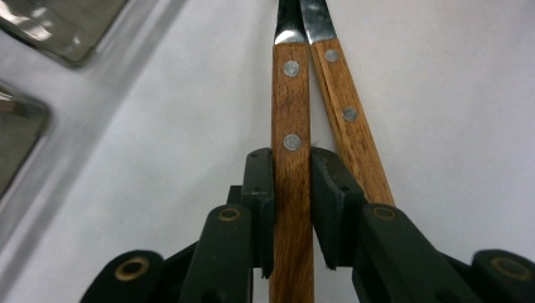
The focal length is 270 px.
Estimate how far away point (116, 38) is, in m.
0.135
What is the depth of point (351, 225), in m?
0.065
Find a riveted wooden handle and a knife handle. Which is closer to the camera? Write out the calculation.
Riveted wooden handle: at (292, 275), depth ≈ 8.0 cm
Knife handle: at (355, 144), depth ≈ 10.9 cm
Comparison: 8.0 < 10.9
Answer: riveted wooden handle
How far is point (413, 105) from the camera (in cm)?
12.3
